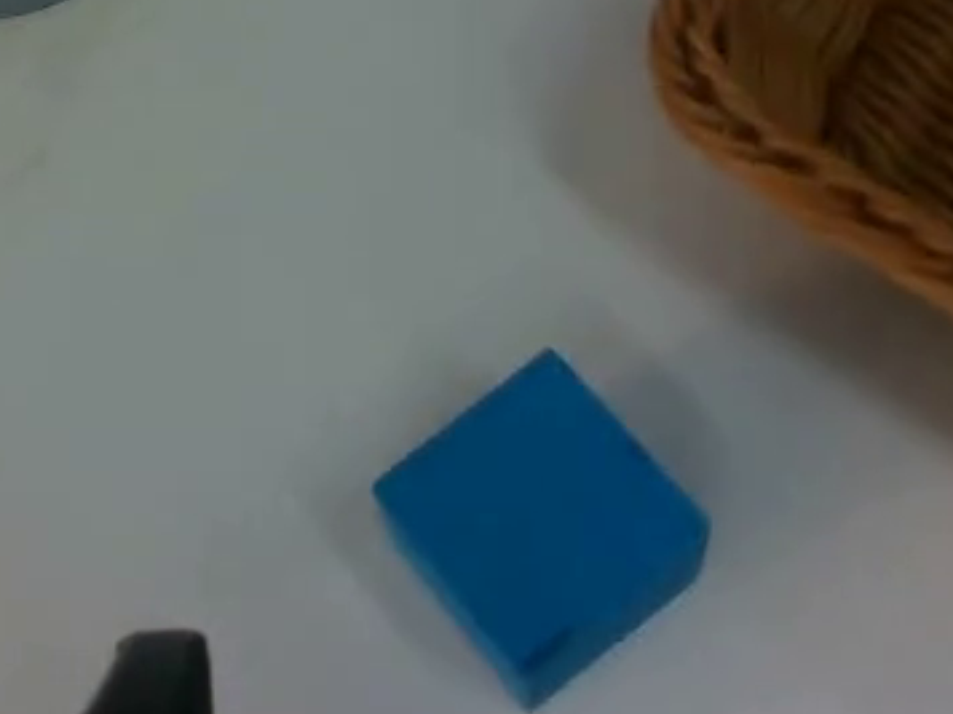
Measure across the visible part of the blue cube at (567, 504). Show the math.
True size ~ 5.1 cm
Endpoints: (443, 604), (643, 444)
Size in the image = sqrt((643 - 443)**2 + (604 - 444)**2) = 256 px
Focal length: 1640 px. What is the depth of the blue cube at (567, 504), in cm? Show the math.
Depth = focal length * true size / size in the image = 1640 * 5.1 / 256 = 32.7 cm
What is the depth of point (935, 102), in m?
0.39
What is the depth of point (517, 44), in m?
0.43
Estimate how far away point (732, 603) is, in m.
0.36
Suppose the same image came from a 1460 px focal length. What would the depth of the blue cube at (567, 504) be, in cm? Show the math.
Depth = focal length * true size / size in the image = 1460 * 5.1 / 256 = 29.1 cm
